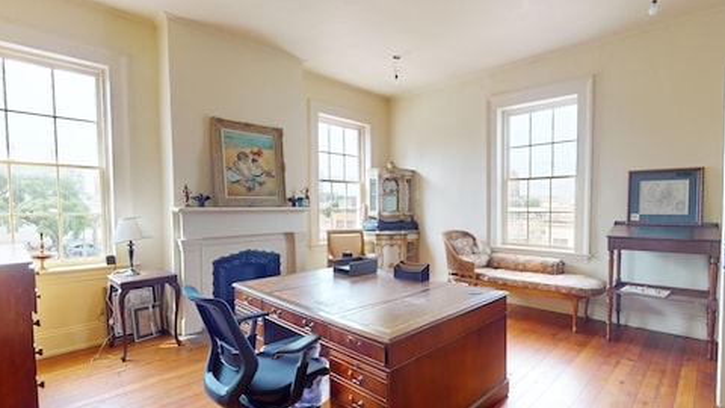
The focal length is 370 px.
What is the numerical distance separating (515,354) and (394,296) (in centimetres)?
153

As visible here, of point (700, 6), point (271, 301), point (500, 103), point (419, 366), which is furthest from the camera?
point (500, 103)

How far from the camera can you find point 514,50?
3.92m

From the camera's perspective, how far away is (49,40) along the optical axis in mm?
3344

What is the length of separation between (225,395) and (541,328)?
3.01m

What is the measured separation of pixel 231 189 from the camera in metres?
3.92

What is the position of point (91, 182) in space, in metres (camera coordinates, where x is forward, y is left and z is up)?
(3.64, 2.34, 0.18)

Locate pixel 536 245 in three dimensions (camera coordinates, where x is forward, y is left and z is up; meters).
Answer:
(4.21, -2.10, -0.50)

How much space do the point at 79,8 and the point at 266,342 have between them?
3.18 meters

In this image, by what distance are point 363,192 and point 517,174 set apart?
2.21 metres

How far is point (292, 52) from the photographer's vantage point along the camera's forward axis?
4278 millimetres

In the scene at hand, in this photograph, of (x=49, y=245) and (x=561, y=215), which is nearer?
(x=49, y=245)

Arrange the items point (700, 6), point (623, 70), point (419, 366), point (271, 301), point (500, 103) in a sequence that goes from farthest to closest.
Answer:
point (500, 103)
point (623, 70)
point (700, 6)
point (271, 301)
point (419, 366)

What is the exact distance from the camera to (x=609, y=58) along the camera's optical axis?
11.7 feet

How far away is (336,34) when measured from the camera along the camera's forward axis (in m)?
3.79

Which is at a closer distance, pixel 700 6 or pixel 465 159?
pixel 700 6

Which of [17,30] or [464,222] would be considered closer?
[17,30]

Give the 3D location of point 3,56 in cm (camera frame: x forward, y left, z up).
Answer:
(329, 270, 111)

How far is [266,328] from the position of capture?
2466 millimetres

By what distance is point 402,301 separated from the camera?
2.00 meters

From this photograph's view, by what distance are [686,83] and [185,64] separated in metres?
4.55

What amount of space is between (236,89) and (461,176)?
283cm

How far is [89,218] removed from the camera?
3618mm
